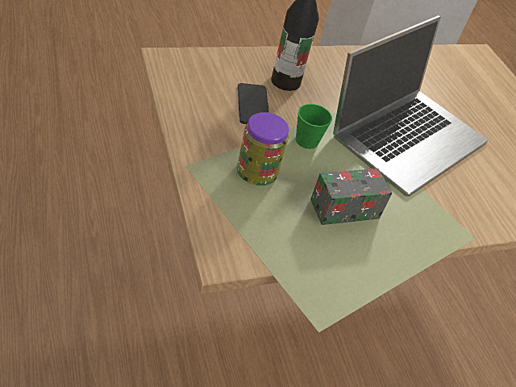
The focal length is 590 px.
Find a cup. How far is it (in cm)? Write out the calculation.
Location: (308, 131)
Endpoints: (311, 148), (316, 105)
Size in pixels = √((316 - 311)² + (148 - 105)²) = 43 px
Physical size ≈ 9.7 cm
Depth = focal length · physical size / size in pixels = 590 · 9.7 / 43 = 133.1 cm
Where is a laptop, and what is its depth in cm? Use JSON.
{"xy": [400, 112], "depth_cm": 144.1}
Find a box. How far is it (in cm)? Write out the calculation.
Location: (350, 196)
Endpoints: (310, 200), (391, 191)
Size in pixels = √((391 - 310)² + (200 - 191)²) = 81 px
Physical size ≈ 16.1 cm
Depth = focal length · physical size / size in pixels = 590 · 16.1 / 81 = 117.3 cm
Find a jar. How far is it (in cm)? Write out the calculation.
Location: (263, 148)
Endpoints: (252, 183), (272, 114)
Size in pixels = √((272 - 252)² + (183 - 114)²) = 72 px
Physical size ≈ 14.4 cm
Depth = focal length · physical size / size in pixels = 590 · 14.4 / 72 = 118.0 cm
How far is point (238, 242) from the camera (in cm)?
109.4
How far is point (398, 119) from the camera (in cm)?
141.9
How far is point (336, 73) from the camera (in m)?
1.531
